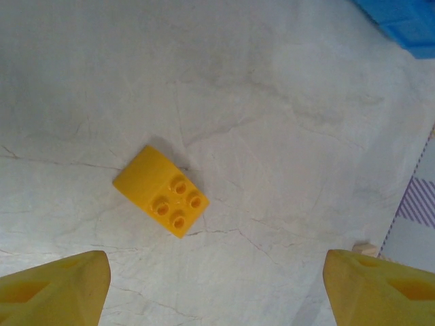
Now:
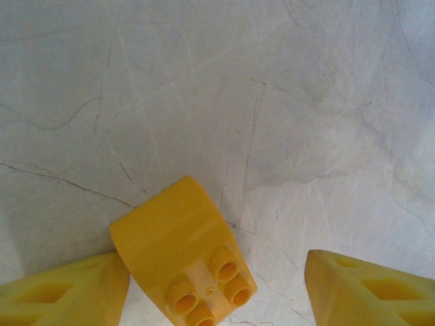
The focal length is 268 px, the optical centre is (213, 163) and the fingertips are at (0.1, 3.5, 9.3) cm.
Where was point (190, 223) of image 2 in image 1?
[154, 169]
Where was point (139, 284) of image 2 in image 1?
[137, 204]
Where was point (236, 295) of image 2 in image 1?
[192, 201]
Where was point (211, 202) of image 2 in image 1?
[163, 156]
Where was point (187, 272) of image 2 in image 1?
[160, 194]
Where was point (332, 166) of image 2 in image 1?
[242, 117]
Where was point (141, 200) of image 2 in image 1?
[125, 165]
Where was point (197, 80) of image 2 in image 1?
[135, 93]
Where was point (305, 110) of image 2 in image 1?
[208, 89]
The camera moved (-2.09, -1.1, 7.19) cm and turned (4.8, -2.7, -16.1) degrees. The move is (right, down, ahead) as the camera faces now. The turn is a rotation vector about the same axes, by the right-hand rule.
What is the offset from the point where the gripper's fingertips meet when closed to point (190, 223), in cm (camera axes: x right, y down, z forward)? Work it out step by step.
Match in image 1: (154, 169)
Lens distortion: small
With the camera's turn undone = (154, 169) rotated by (-4.8, 2.7, 16.1) degrees = (164, 176)
Shift in y = 176 - 223 = -47 px
Pixels from centre = 176 - 163 = 13 px
Depth = (focal length · move down - pixels from centre · move ahead) / shift = (268 · (-1.1) - 13 · 7.19) / (-47) = (-294.8 - 93.47) / (-47) = -388.27 / (-47) = 8.3 cm
Right of the camera = (x - centre x) · depth / focal length = (190 - 213) · 8.3 / 268 = -0.7 cm
Down from the camera = (y - centre y) · depth / focal length = (223 - 163) · 8.3 / 268 = 1.9 cm
From the fingertips = (right, down, depth) - fingertips = (-0.7, 1.9, 8.3) - (0.1, 3.5, 9.3) = (-0.8, -1.6, -1.0) cm
Would closing now pinch that exact spot? no
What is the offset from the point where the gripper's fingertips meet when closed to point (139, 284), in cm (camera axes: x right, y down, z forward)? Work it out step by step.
Match in image 1: (137, 204)
Lens distortion: small
With the camera's turn undone = (137, 204) rotated by (-4.8, 2.7, 16.1) degrees = (138, 205)
Shift in y = 205 - 284 = -79 px
Pixels from centre = 205 - 163 = 42 px
Depth = (focal length · move down - pixels from centre · move ahead) / shift = (268 · (-1.1) - 42 · 7.19) / (-79) = (-294.8 - 301.98) / (-79) = -596.78 / (-79) = 7.6 cm
Right of the camera = (x - centre x) · depth / focal length = (139 - 213) · 7.6 / 268 = -2.1 cm
Down from the camera = (y - centre y) · depth / focal length = (284 - 163) · 7.6 / 268 = 3.4 cm
From the fingertips = (right, down, depth) - fingertips = (-2.1, 3.4, 7.6) - (0.1, 3.5, 9.3) = (-2.2, -0.1, -1.7) cm
Would closing now pinch that exact spot? maybe
